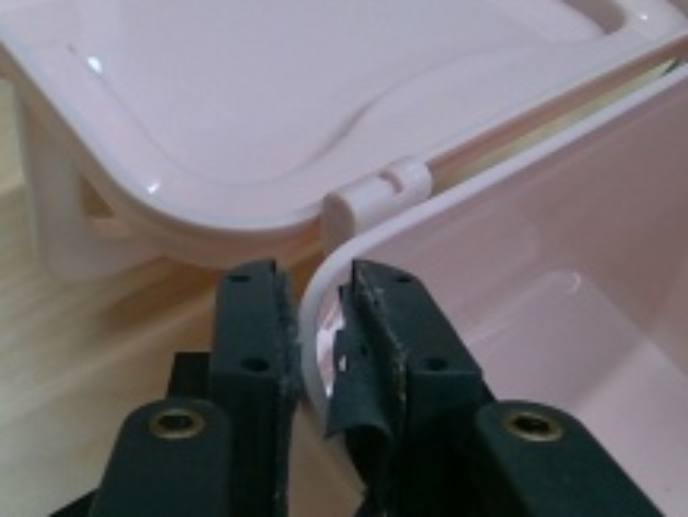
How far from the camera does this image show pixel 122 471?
0.061 meters

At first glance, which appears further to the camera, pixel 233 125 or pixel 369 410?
pixel 233 125

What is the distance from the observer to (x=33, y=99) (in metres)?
0.139

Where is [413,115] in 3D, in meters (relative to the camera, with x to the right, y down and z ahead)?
(0.016, -0.034, 0.171)

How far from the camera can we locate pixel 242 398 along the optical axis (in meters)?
0.077

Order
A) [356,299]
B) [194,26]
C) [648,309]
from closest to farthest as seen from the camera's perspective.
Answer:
[356,299], [194,26], [648,309]

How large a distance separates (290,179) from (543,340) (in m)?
0.178

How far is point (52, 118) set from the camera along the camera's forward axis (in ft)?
0.442

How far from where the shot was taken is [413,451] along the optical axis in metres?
0.079

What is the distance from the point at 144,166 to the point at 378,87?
7.8 centimetres

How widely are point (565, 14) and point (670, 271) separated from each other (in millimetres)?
110

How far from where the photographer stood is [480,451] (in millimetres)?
71

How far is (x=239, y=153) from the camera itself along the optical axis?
0.520ft

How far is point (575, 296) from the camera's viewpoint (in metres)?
0.308

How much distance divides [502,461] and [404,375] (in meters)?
0.015

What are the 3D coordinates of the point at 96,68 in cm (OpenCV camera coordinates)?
(-6.0, -4.6, 16.2)

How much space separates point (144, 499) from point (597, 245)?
26.8 centimetres

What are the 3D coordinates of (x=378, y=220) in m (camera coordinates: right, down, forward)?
(0.005, -0.006, 0.111)

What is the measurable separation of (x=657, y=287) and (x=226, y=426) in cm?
26.3

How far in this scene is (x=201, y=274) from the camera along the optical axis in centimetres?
25.2

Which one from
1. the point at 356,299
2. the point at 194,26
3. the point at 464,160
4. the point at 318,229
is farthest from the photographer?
the point at 194,26

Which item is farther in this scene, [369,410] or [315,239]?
[315,239]

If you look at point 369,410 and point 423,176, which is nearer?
point 369,410
